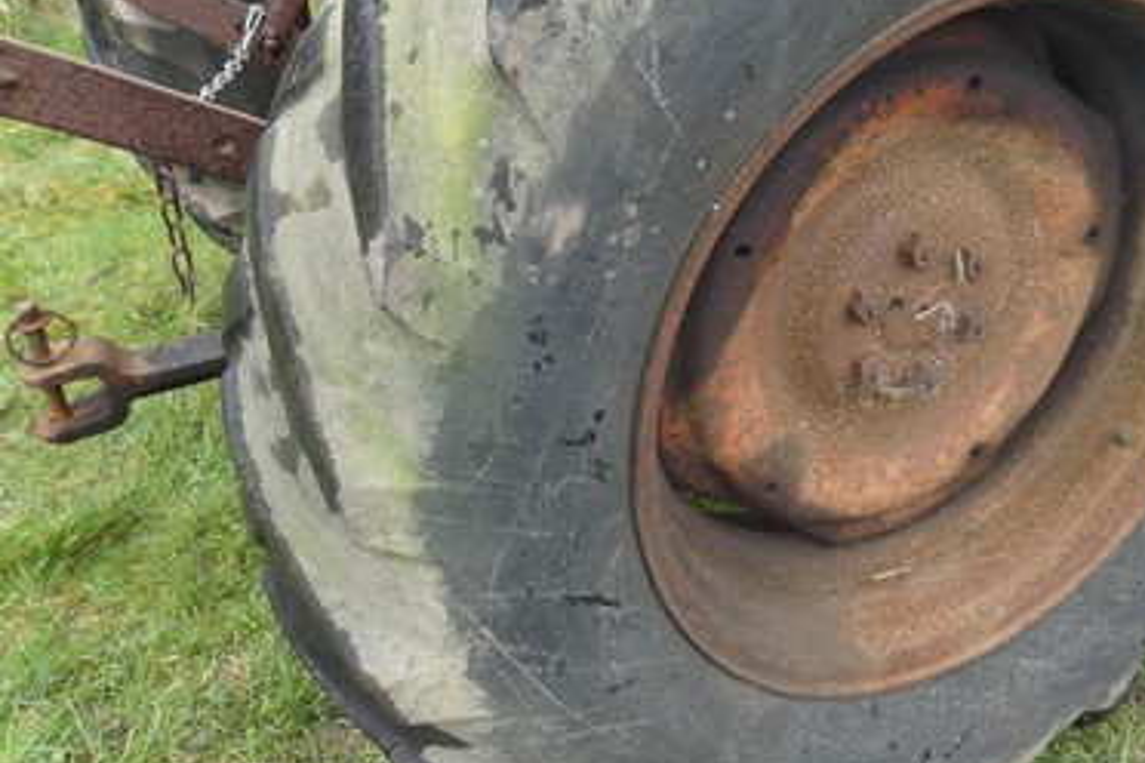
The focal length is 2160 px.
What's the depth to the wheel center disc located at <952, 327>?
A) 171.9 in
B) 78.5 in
B
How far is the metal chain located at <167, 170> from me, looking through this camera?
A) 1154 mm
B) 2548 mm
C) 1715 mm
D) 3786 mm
B
